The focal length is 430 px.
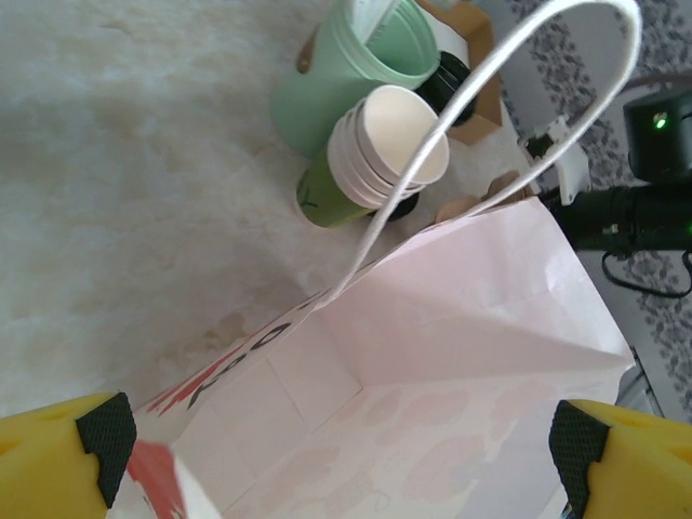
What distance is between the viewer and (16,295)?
0.311m

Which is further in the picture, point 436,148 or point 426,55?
point 426,55

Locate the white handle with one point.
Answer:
(464, 91)

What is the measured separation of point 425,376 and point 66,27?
0.444 metres

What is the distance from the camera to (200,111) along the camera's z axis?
428mm

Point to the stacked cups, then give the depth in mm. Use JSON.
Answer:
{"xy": [389, 146], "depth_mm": 332}

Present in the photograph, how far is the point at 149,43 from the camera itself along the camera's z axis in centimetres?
41.8

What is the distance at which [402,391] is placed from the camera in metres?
0.371

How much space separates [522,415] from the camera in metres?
0.255

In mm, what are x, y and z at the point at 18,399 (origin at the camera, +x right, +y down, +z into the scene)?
(-225, 96, 295)

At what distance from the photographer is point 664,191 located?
335 millimetres

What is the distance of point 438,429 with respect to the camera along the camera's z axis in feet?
0.956

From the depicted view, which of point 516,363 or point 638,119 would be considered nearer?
point 516,363

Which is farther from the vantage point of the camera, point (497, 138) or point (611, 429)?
point (497, 138)

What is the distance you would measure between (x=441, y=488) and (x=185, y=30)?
1.568 ft

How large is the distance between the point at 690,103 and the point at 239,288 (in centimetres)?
38.2

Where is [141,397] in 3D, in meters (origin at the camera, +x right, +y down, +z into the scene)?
(-0.157, 0.107, 0.336)

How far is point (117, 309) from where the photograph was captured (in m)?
0.343

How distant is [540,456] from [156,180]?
1.197 feet
